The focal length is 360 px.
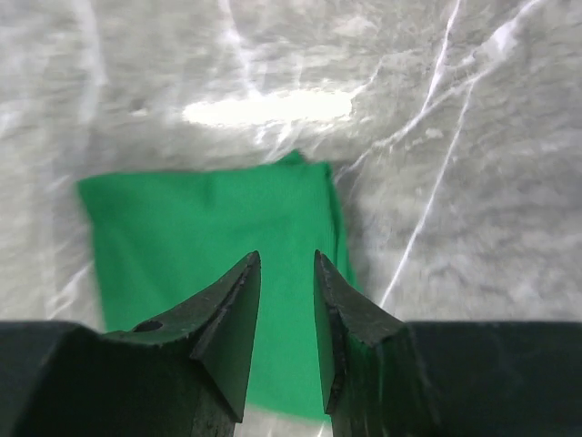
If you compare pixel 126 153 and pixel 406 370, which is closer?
pixel 406 370

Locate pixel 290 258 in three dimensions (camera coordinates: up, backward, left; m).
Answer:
(-0.028, -0.240, 0.005)

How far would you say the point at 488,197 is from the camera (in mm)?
201

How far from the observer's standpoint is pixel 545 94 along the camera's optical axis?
0.181m

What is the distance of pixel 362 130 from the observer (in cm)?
21.4

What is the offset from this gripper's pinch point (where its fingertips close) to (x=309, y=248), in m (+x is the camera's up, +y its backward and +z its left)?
(-0.002, -0.085, -0.013)

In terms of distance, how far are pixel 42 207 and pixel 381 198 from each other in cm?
29.4

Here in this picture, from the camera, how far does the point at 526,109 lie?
18.5cm

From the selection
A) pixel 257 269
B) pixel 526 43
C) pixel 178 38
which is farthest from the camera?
pixel 178 38

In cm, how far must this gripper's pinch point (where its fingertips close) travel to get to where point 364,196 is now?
9.3

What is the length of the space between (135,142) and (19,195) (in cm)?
14.5

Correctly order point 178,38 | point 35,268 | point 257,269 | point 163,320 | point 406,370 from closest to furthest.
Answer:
point 406,370 → point 163,320 → point 257,269 → point 178,38 → point 35,268

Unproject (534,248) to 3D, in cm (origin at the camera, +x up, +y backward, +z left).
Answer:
(-1.8, -20.1, -13.4)

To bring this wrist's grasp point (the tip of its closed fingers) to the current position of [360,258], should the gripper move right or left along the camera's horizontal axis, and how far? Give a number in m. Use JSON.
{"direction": "right", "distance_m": 0.046}

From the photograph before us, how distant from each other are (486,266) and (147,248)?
0.772ft

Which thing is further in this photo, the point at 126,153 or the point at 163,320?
the point at 126,153

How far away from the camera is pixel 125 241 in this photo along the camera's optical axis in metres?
0.276

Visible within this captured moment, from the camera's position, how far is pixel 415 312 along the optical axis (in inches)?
9.15

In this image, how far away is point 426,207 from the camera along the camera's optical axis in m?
0.214

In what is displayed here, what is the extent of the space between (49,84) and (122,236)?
0.132m

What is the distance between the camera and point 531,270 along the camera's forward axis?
0.204 m

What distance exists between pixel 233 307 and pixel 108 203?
0.737ft

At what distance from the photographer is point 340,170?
0.224 meters

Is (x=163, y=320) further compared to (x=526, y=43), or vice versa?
(x=526, y=43)

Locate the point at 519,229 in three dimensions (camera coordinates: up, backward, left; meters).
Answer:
(-0.007, -0.201, -0.126)

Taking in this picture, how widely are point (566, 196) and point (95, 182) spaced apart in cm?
30.9

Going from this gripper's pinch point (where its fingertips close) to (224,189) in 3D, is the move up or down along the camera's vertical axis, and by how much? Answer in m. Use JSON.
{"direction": "up", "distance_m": 0.037}
